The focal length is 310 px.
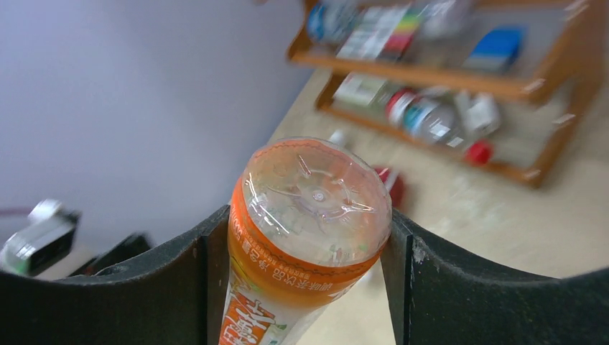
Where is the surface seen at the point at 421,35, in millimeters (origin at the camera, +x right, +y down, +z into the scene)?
(155, -197, 430)

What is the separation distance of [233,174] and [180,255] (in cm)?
83.2

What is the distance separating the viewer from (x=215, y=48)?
0.746 meters

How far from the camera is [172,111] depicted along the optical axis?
74.2 cm

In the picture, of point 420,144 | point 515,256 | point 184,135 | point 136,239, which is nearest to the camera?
point 136,239

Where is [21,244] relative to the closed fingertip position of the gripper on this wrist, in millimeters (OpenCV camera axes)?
(-238, 41, 104)

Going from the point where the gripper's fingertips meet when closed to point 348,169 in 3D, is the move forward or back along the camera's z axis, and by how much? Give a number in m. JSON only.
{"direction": "back", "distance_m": 0.026}

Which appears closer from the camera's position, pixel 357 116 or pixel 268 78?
pixel 357 116

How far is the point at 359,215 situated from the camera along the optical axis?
4.44 inches

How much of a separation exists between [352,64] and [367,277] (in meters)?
0.353

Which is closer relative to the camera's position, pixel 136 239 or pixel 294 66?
pixel 136 239

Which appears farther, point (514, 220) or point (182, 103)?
point (182, 103)

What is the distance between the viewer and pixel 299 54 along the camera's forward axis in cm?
64.1

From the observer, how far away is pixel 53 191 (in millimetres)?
664

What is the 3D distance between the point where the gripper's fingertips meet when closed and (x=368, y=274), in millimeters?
412

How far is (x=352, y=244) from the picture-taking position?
10.6 centimetres

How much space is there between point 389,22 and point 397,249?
47.1 centimetres

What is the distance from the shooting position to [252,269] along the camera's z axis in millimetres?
108

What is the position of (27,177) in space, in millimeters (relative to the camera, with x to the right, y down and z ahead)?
(-583, 2, 630)

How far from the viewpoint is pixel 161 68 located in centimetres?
69.7

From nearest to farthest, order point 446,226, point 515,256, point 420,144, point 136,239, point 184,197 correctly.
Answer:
1. point 136,239
2. point 515,256
3. point 446,226
4. point 420,144
5. point 184,197

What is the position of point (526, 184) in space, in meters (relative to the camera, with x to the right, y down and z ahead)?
(0.282, 0.010, 0.399)

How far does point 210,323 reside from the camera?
104mm

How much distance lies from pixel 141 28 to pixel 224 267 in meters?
0.711

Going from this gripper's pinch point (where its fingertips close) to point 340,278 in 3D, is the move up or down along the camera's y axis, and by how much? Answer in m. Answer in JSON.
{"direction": "down", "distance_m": 0.018}

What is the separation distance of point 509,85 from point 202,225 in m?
0.350

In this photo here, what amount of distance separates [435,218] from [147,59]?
0.669 meters
